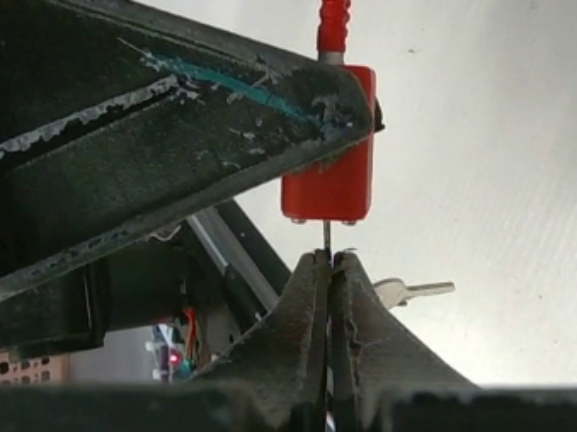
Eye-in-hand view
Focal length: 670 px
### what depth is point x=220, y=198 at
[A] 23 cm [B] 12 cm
[B] 12 cm

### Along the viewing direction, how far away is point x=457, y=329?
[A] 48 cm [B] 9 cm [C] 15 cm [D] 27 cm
[D] 27 cm

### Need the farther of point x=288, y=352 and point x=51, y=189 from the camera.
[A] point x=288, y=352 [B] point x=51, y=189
[B] point x=51, y=189

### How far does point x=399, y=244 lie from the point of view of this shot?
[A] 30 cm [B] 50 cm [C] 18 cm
[A] 30 cm

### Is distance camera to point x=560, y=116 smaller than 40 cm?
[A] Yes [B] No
[A] Yes

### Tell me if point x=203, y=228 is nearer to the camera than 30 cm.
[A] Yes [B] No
[B] No

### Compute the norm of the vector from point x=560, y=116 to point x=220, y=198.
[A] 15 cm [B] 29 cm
[A] 15 cm

